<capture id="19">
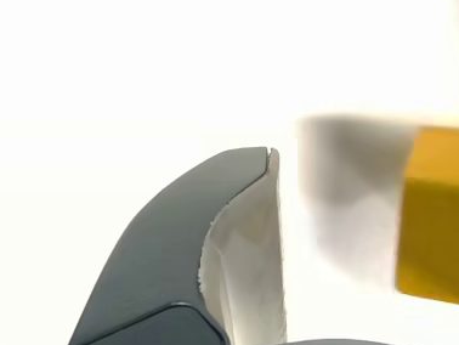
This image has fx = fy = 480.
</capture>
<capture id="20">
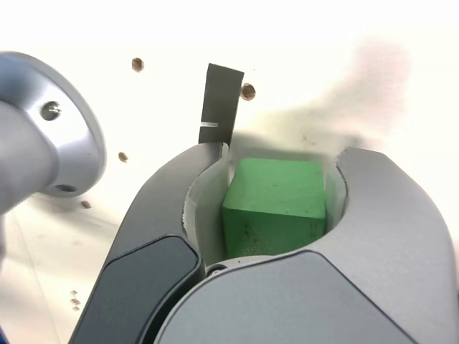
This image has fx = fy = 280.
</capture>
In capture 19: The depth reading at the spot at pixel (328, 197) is 17.7 centimeters.
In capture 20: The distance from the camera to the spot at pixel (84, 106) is 17.8 centimeters.
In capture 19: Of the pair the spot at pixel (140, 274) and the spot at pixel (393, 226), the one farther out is the spot at pixel (393, 226).
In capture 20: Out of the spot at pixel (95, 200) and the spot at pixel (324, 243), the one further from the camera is the spot at pixel (95, 200).
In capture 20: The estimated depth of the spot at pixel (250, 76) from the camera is 14.6 centimeters.
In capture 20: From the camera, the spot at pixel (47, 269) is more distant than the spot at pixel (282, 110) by 15.7 centimeters.
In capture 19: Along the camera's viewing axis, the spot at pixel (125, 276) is 8.2 centimeters out.
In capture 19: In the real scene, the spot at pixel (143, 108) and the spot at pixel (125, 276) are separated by 12.7 centimeters, point to point.
